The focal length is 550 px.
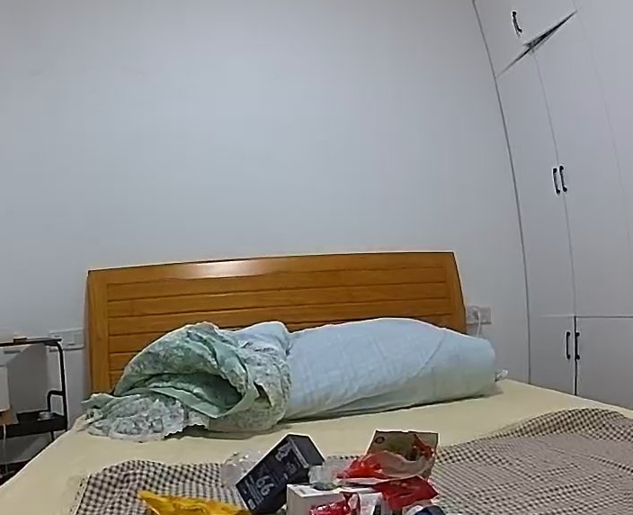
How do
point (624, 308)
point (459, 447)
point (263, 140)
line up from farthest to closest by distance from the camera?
point (263, 140) > point (624, 308) > point (459, 447)

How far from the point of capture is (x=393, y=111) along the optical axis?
2.90 metres

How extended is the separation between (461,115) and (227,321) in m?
1.75

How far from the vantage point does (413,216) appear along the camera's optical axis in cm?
281.7

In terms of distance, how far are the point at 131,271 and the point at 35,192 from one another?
63.3cm

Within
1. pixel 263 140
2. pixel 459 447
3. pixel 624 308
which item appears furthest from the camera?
pixel 263 140

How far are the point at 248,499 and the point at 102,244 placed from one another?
1909mm

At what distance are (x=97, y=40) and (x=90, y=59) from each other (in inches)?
5.11

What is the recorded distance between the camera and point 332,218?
2.71m

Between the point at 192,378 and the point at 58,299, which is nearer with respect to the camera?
the point at 192,378

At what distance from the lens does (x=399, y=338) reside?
201.2cm

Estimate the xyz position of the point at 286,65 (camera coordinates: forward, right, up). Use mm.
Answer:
(2805, -117, 1017)

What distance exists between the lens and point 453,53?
3065 millimetres

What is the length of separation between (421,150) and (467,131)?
0.34 m

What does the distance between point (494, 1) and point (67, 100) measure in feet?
7.93

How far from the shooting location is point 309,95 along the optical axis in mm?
2802

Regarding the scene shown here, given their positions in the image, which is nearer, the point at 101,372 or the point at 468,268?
the point at 101,372

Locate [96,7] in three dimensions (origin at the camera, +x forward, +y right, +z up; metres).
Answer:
(2.634, -1.093, 1.415)

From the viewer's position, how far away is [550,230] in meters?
2.67

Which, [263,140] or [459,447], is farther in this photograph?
[263,140]

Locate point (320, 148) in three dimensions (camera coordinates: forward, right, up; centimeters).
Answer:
(276.2, 3.5, 55.0)

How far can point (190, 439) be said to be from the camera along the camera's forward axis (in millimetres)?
1467

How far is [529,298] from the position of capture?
288.1 cm
